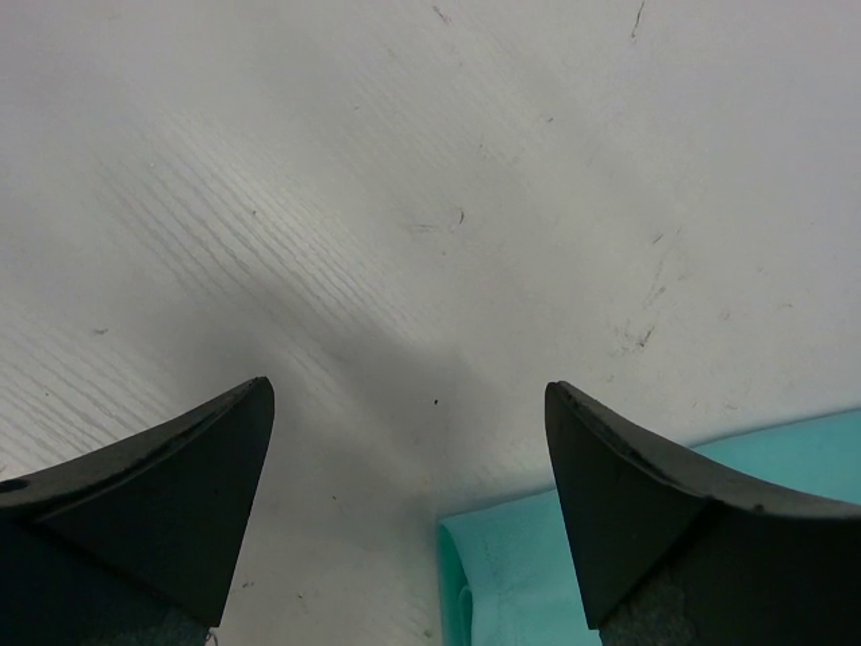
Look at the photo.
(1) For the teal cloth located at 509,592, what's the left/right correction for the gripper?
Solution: Right by 36 millimeters.
